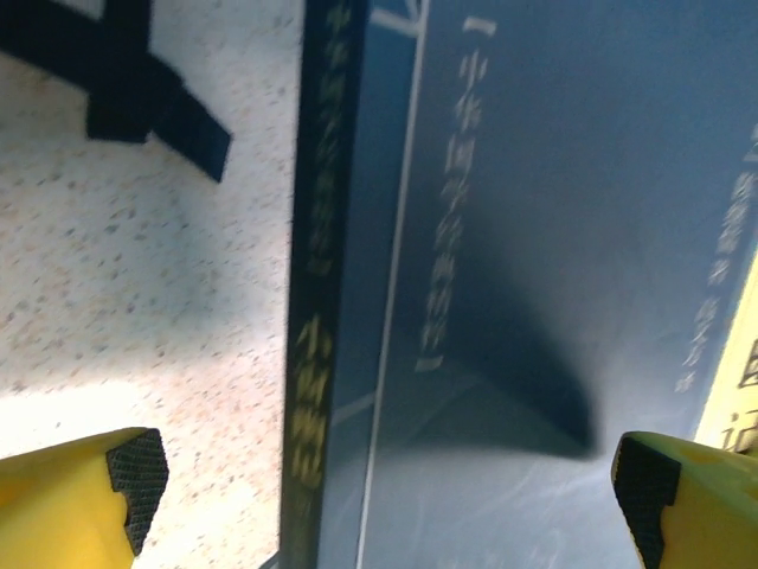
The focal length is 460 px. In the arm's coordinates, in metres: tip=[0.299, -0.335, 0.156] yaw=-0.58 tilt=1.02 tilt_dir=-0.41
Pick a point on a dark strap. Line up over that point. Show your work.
Dark strap: pixel (130, 83)
Going straight down, the gripper lands at: (385, 453)
Error right in the image ≈ 0.034 m (measured parallel to the ground, though from here the point appears left of the landing spot)
Error up in the image ≈ 0.078 m
Image right, in the arm's axes = (cos(yaw), sin(yaw)) = (cos(-0.58), sin(-0.58)) = (0.836, -0.548)
Image up, in the arm's axes = (-sin(yaw), cos(yaw)) = (0.548, 0.836)
Move = error right × image right + error up × image up = 0.034 × (0.836, -0.548) + 0.078 × (0.548, 0.836) = (0.071, 0.047) m
New position = tip + move = (0.299, -0.335) + (0.071, 0.047) = (0.370, -0.288) m
Distance to move = √(0.071² + 0.047²) = 0.085 m
Lined up before the move (within 0.02 m)? 0.085 ≥ 0.02, so no
